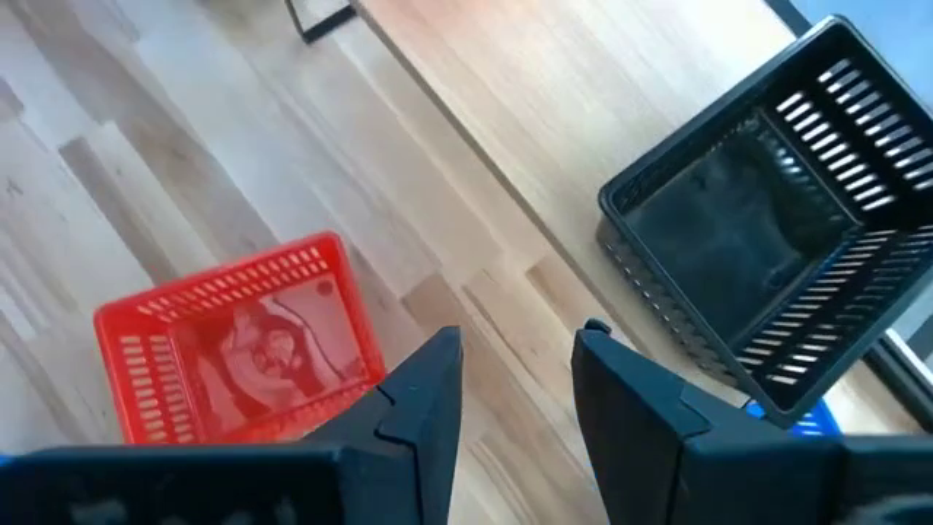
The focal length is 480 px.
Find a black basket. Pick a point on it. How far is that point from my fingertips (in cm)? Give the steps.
Where the fingertips would meet: pixel (519, 345), depth ≈ 10.9 cm
Black basket: pixel (771, 250), depth ≈ 24.8 cm
Ahead = object depth - fingertip depth = 24.8 - 10.9 = 13.9 cm
Right of the fingertips ≈ 14.6 cm
Down from the fingertips ≈ -2.6 cm
Distance = √(ahead² + right² + down²) = √(13.9² + 14.6² + (-2.6)²) = 20.3 cm
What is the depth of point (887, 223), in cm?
24.1
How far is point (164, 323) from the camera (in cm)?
32.6
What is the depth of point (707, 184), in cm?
25.0
